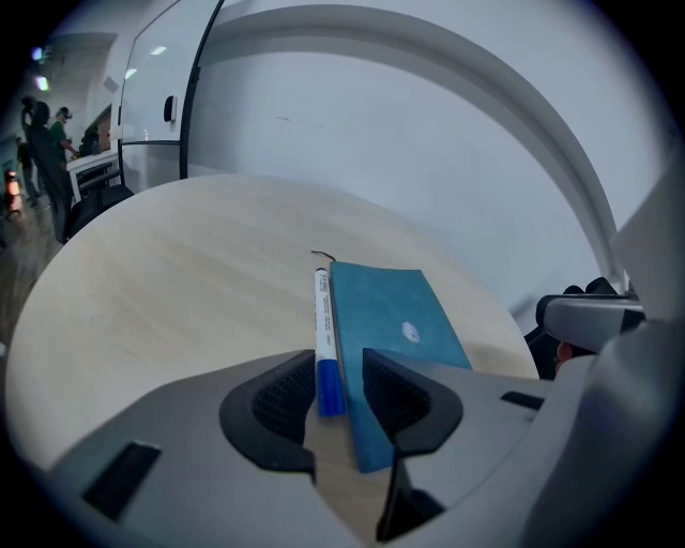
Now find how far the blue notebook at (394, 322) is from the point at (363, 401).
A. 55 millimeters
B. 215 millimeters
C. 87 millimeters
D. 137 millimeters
C
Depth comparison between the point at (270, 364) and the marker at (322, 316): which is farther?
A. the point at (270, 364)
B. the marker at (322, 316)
B
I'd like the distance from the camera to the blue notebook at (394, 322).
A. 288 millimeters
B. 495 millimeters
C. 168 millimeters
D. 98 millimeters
C
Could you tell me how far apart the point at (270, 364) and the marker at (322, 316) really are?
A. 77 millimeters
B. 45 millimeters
A
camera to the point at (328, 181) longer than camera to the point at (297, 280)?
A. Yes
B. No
A
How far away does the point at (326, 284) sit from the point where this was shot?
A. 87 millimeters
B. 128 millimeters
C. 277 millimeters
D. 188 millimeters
D
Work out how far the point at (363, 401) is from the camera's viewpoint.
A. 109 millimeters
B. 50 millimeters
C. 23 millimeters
A
